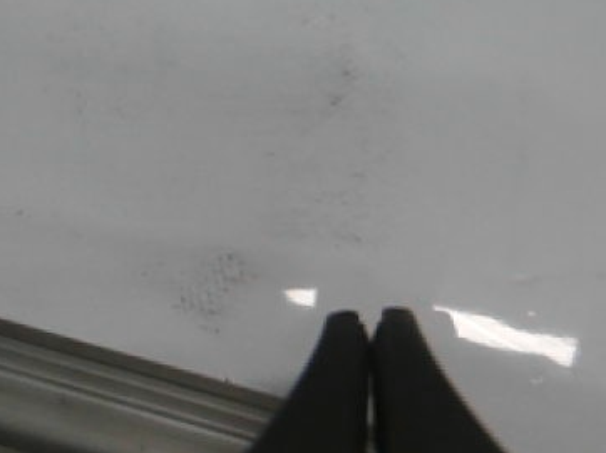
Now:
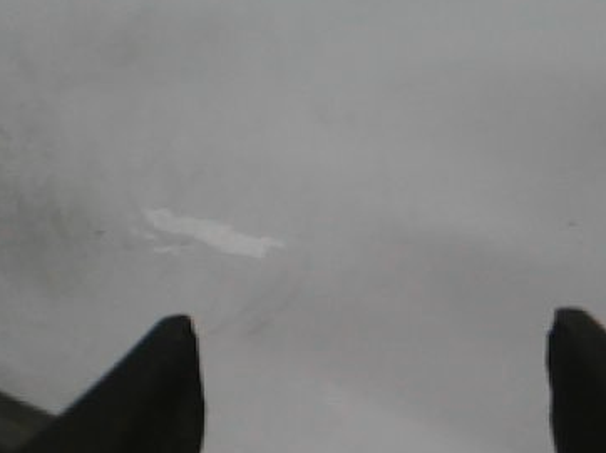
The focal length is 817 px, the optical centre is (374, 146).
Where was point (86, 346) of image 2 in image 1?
out of view
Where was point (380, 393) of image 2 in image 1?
out of view
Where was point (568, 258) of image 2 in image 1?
out of view
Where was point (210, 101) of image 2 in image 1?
out of view
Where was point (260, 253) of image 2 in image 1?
out of view
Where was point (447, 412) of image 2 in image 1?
out of view
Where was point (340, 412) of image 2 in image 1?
out of view
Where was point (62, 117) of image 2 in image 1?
out of view
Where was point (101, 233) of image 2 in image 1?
out of view
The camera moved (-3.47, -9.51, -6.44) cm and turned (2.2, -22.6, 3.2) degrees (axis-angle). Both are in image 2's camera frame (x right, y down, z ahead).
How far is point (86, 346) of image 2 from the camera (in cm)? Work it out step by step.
In image 1: out of view, so can't triangulate
Depth: about 30.3 cm
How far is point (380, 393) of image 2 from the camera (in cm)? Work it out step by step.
In image 1: out of view, so can't triangulate
Depth: about 25.4 cm
